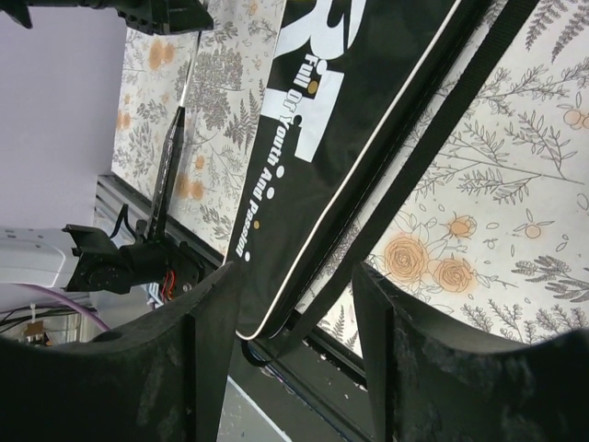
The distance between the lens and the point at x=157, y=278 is 54.3 cm.
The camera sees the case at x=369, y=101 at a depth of 30.1 cm.
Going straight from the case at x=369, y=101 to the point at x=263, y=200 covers 14.5 cm.
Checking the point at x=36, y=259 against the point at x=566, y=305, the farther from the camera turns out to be the point at x=36, y=259.
